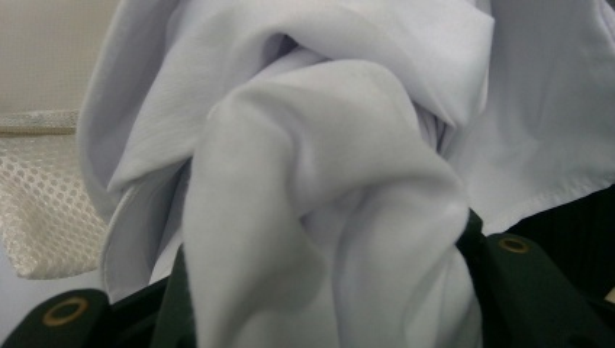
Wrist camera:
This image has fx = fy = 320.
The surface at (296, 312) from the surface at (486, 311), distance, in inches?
About 1.6 in
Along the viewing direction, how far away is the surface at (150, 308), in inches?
About 2.8 in
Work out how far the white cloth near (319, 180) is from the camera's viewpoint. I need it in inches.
About 2.6 in
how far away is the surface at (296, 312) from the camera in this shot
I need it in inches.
About 2.5 in
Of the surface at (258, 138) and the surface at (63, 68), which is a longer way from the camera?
The surface at (63, 68)
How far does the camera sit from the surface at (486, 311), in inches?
About 2.6 in
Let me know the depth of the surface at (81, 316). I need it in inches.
About 2.3 in
